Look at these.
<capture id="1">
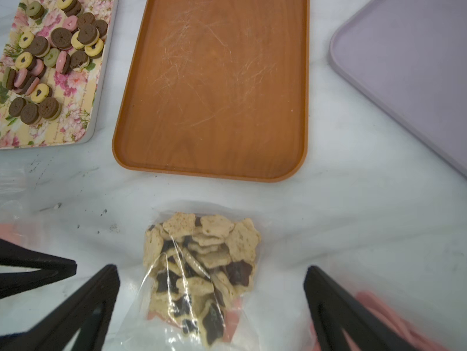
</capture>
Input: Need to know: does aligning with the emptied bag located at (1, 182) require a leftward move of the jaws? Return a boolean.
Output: true
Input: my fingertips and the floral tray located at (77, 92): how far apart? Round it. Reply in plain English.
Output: The distance from the fingertips to the floral tray located at (77, 92) is 32 centimeters.
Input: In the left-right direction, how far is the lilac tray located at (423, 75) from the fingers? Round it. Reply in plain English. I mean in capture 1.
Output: The arm's lateral step to align the jaws with the lilac tray located at (423, 75) is 20 centimeters to the right.
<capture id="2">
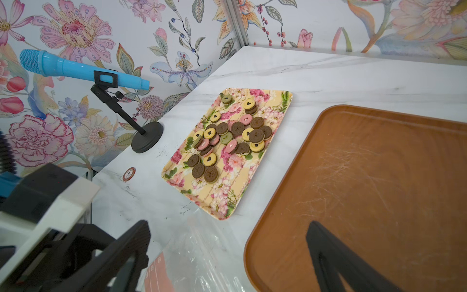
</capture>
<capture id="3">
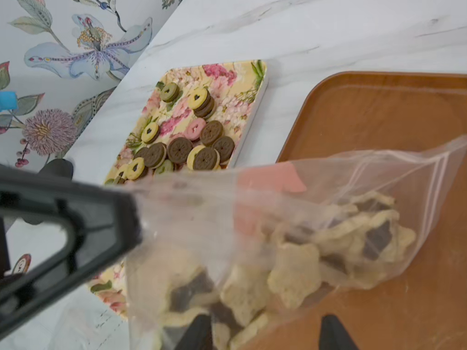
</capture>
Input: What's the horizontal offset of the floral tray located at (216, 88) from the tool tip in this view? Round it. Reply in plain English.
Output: Taken left-right from the claw, the floral tray located at (216, 88) is located 7 centimeters to the left.
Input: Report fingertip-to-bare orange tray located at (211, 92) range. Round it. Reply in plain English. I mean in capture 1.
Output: Measured at the fingertips, my distance to the bare orange tray located at (211, 92) is 20 centimeters.
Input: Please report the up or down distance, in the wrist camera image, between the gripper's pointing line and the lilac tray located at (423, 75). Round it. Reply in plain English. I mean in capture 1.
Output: Seen from the wrist camera, the lilac tray located at (423, 75) sits off the gripper axis vertically, at 8 centimeters up.
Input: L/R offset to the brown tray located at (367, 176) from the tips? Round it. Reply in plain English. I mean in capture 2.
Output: The sideways correction needed to align the end effector with the brown tray located at (367, 176) is 19 centimeters to the right.
